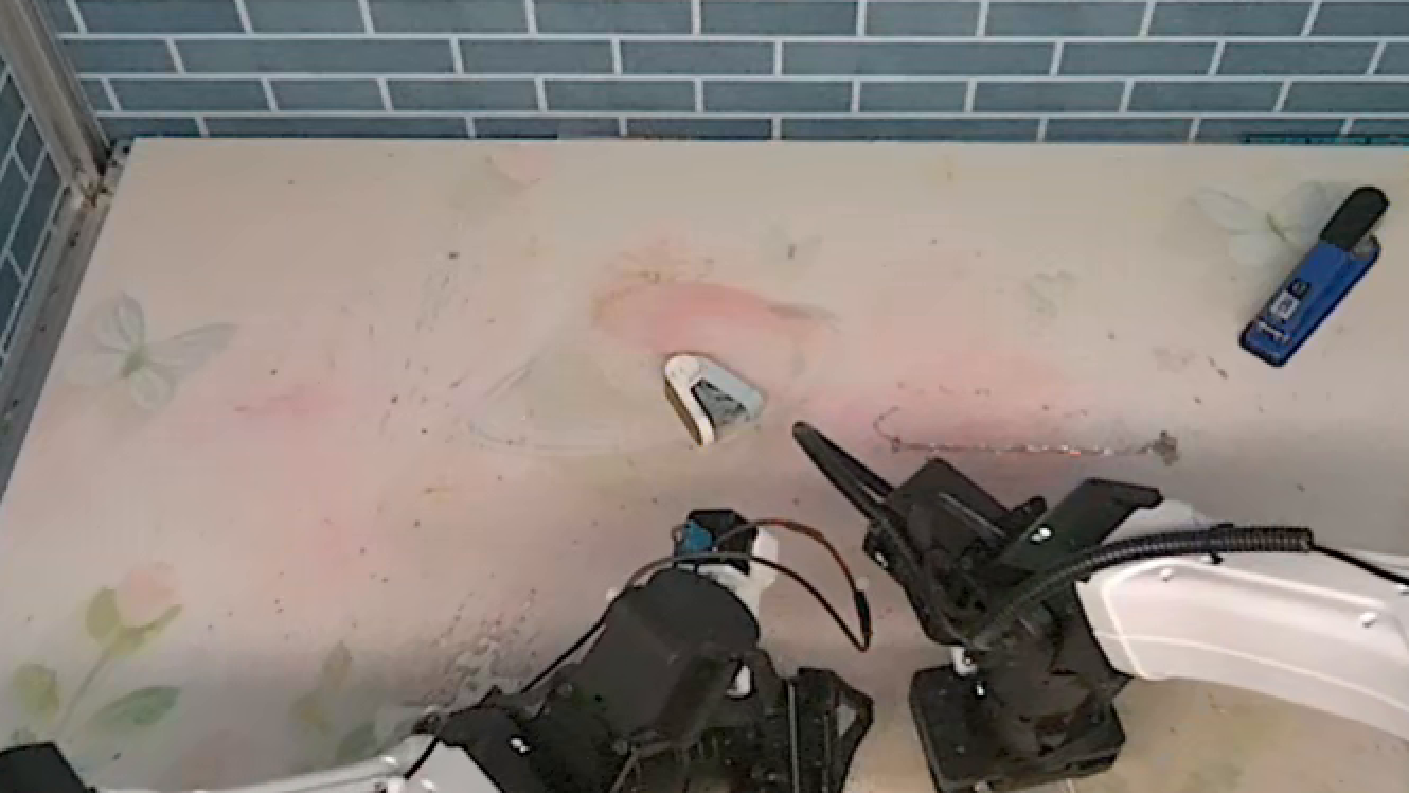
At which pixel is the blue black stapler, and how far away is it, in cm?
(1295, 312), 110.3 cm
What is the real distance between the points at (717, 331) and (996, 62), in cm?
31.1
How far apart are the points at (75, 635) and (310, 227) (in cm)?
35.2
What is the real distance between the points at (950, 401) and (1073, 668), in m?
0.425
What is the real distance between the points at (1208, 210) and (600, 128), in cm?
48.4
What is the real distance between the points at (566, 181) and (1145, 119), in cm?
46.7
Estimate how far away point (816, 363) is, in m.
1.117
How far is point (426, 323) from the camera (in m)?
1.128
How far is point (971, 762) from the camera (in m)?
0.809
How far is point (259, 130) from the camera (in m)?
1.263
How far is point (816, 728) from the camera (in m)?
0.783
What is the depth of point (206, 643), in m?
0.967
